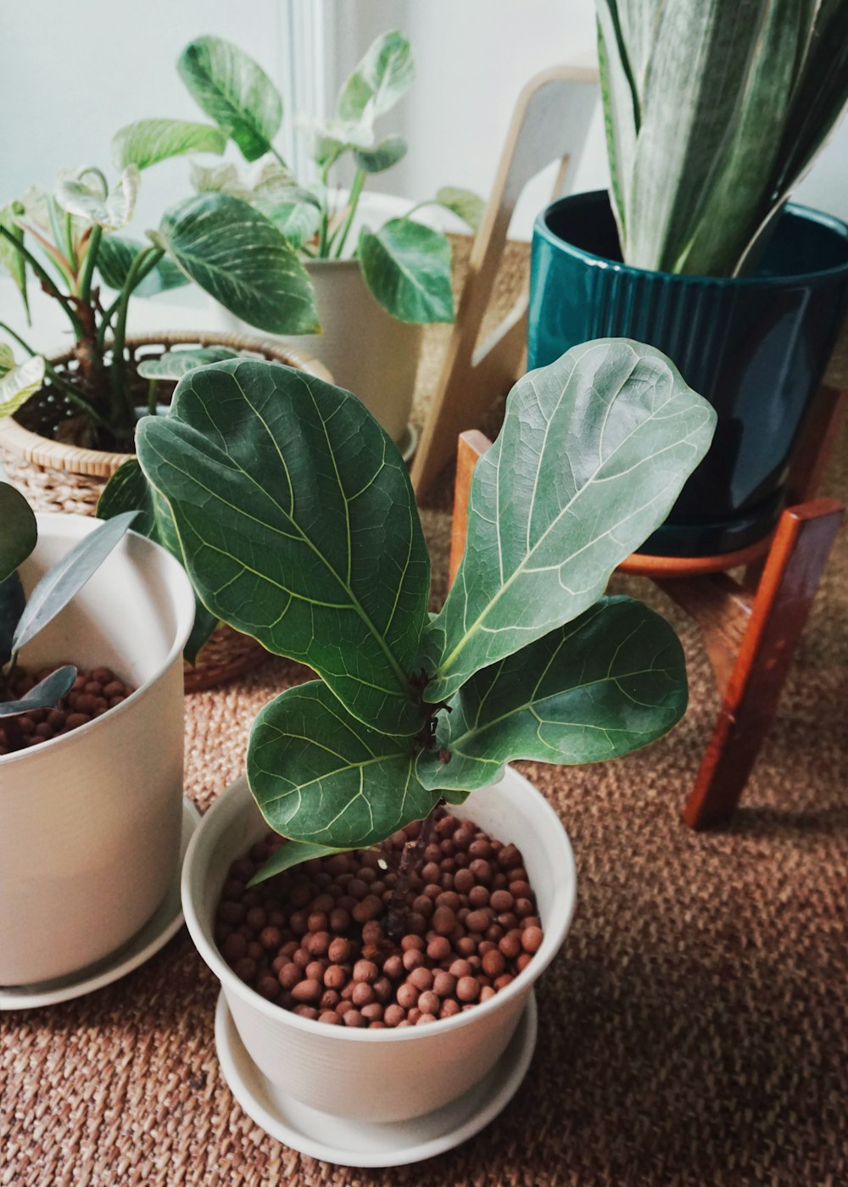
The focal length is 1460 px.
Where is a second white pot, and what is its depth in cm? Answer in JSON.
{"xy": [382, 1053], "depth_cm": 54.4}
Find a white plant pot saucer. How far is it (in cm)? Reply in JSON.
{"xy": [372, 1134], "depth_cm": 60.9}
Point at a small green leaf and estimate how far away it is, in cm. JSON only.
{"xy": [297, 527], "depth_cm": 51.1}
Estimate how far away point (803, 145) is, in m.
0.646
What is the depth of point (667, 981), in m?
0.700
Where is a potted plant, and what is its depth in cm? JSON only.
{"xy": [415, 703], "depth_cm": 54.7}
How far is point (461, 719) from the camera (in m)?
0.559
